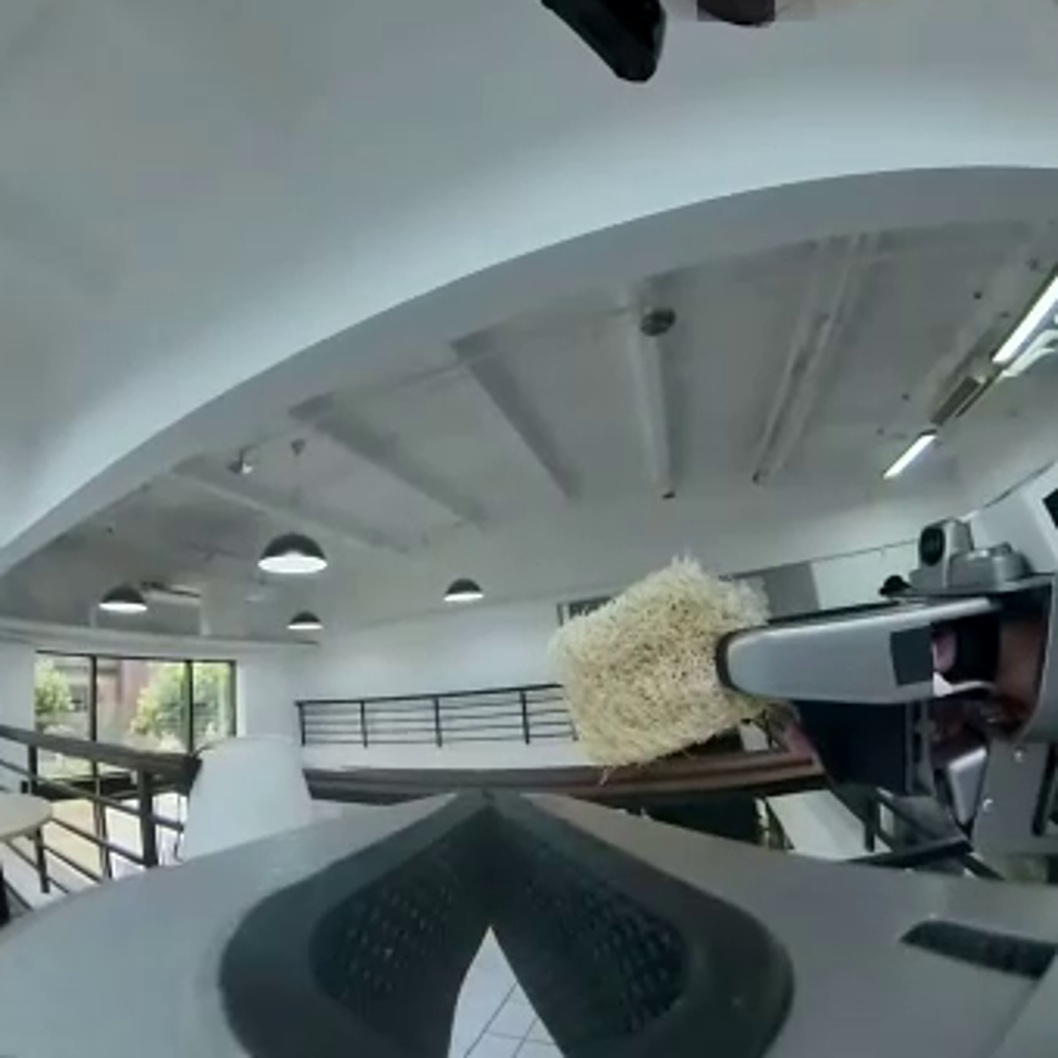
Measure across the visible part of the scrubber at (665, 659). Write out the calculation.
Physical size ≈ 8.9 cm
Edge pixels: (565, 698), (766, 621)
Size in pixels = √((766 − 565)² + (698 − 621)²) = 215 px
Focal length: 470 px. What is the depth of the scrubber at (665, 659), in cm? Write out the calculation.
Depth = focal length × physical size / size in pixels = 470 × 8.9 / 215 = 19.5 cm
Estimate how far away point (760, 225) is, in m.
0.93
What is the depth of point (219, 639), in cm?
566.9
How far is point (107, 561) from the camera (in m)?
4.97
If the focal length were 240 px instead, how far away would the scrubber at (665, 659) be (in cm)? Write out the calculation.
Depth = focal length × physical size / size in pixels = 240 × 8.9 / 215 = 9.9 cm
